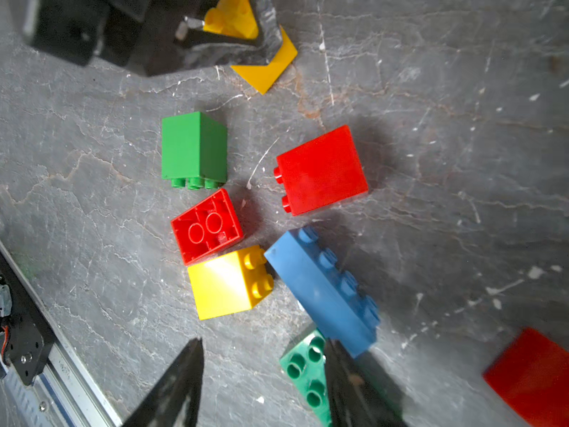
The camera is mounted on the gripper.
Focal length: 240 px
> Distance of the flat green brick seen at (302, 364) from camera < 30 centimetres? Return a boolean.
True
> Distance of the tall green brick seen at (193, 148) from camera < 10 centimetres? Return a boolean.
False
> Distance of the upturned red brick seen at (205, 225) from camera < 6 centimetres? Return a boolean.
False
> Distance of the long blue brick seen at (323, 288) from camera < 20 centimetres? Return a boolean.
True
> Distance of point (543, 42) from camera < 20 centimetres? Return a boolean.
True
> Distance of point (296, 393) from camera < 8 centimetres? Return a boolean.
False
